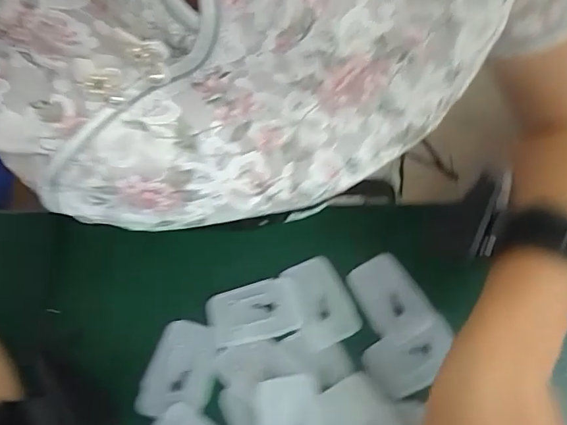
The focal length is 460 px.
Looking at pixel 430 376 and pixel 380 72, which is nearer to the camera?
pixel 380 72

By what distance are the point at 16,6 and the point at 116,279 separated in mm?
286

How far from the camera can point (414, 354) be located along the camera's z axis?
13.84 inches

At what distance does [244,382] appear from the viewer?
340 millimetres

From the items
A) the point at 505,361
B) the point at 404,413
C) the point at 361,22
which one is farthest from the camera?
the point at 404,413

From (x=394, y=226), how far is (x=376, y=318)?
10.7 cm

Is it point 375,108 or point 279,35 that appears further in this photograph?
point 375,108

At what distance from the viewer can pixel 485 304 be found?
275 millimetres

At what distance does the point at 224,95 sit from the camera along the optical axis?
230mm

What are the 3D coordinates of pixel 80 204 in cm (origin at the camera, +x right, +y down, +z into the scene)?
(-11.3, -0.4, 25.8)

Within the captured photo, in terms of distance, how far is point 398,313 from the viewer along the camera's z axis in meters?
0.36

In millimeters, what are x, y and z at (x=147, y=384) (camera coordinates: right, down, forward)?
(-100, 127, 343)

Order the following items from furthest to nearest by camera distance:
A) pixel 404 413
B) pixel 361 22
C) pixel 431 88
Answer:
pixel 404 413, pixel 431 88, pixel 361 22

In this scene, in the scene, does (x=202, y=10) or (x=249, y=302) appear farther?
(x=249, y=302)

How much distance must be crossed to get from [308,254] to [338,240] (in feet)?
0.11

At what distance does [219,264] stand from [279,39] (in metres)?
0.30

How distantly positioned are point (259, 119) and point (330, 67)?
4.7 cm

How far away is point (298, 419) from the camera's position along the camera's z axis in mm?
321

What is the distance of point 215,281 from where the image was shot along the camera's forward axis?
1.520 feet

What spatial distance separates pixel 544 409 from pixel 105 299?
0.35m

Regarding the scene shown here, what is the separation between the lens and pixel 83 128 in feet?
0.73

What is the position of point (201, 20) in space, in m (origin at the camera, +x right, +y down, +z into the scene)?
(-0.033, -0.078, 0.188)

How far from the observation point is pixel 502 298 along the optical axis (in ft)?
0.89
